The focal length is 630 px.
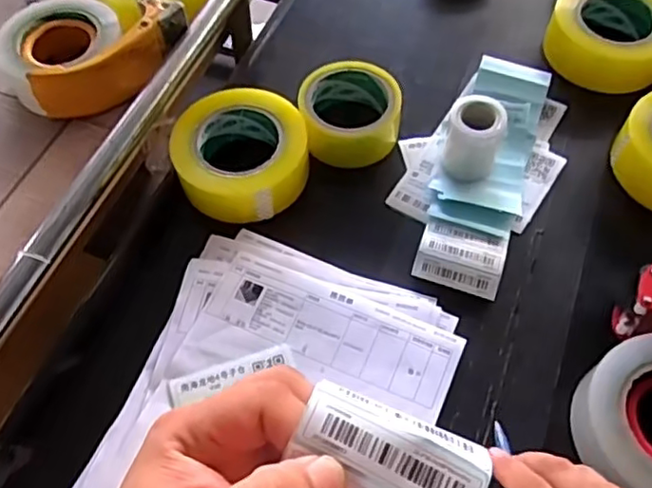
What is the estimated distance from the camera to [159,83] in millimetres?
574

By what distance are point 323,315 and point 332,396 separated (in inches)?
11.12

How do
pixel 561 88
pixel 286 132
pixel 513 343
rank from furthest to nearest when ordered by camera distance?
pixel 561 88, pixel 286 132, pixel 513 343

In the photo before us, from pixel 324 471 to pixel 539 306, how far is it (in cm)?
35.5

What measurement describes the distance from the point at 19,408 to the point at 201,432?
34.2 cm

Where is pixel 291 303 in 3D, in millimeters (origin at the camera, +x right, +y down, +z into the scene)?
(-29, 50, 523)

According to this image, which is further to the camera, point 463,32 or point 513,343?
point 463,32

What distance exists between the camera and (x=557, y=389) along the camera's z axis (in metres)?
0.488

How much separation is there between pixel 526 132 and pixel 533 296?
174 mm

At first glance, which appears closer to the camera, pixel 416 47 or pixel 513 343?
pixel 513 343

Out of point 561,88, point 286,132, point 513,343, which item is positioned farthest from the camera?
point 561,88

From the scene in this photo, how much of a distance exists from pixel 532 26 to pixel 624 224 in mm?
262

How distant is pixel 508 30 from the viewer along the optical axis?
0.694 m

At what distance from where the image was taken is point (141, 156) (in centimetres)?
60.8

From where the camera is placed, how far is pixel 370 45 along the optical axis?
2.234ft

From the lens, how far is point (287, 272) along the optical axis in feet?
1.773

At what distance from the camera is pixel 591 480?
1.215 feet

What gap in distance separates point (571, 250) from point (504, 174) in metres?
0.094

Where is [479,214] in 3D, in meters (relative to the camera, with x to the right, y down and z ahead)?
(0.139, -0.027, 0.566)

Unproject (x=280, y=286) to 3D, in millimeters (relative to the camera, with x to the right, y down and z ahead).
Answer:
(-38, 36, 532)

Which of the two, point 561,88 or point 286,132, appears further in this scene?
point 561,88

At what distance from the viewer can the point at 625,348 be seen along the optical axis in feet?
1.495

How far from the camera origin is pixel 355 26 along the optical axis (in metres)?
0.703
